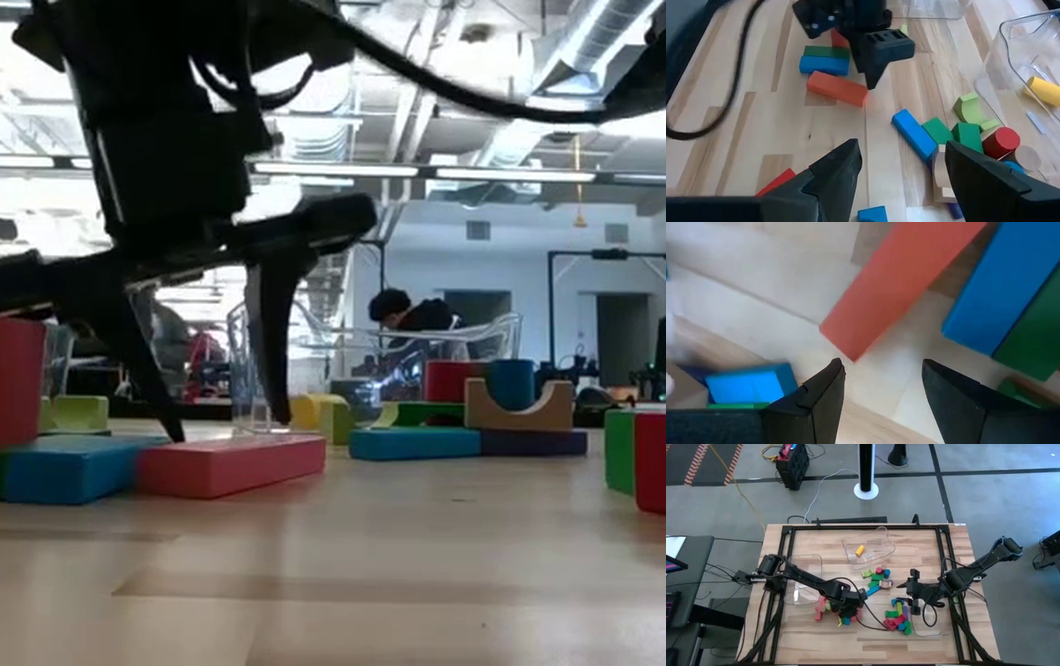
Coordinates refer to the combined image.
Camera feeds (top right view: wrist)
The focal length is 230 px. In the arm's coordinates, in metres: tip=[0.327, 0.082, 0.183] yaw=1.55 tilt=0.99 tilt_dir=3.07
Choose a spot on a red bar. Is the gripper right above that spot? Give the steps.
Red bar: at (836, 88)
Spot straight below the gripper: (881, 215)
Error right in the picture ≈ -0.069 m
Error up in the picture ≈ 0.176 m
Picture right, in the arm's axes = (cos(yaw), sin(yaw)) = (cos(1.55), sin(1.55)) = (0.021, 1.000)
Picture up, in the arm's axes = (-sin(yaw), cos(yaw)) = (-1.000, 0.021)
Move = error right × picture right + error up × picture up = -0.069 × (0.021, 1.000) + 0.176 × (-1.000, 0.021) = (-0.177, -0.065) m
Goal = tip + move = (0.327, 0.082) + (-0.177, -0.065) = (0.150, 0.017) m
Length of the move = √((-0.177)² + (-0.065)²) = 0.189 m
Lined up (within 0.02 m)? 0.189 ≥ 0.02, so no
